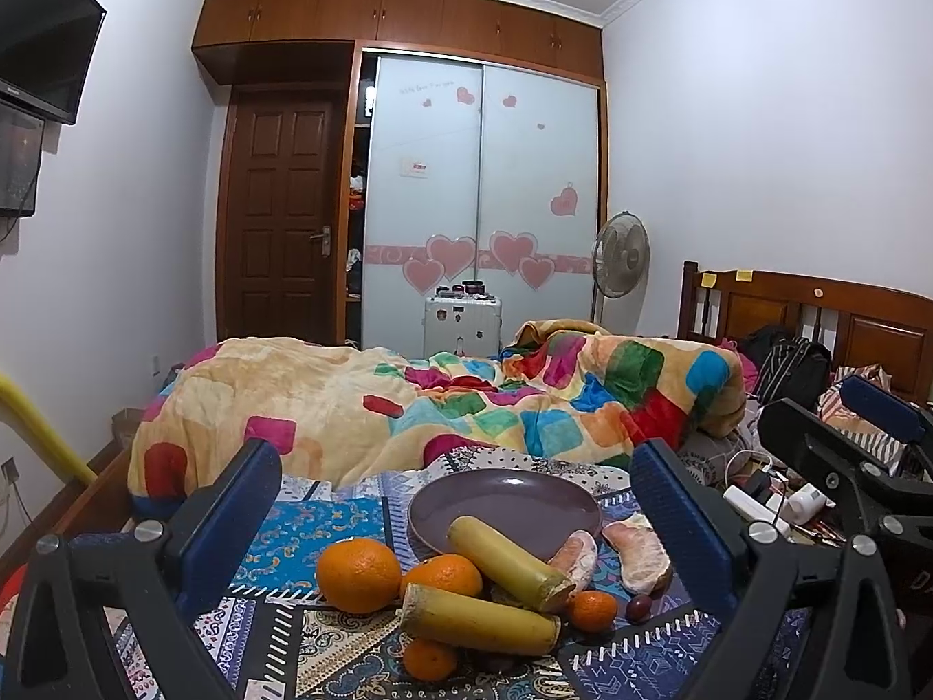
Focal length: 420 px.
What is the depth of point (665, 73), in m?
1.755
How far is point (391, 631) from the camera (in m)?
0.248
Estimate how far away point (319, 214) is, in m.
2.661
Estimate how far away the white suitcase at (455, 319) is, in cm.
196.4
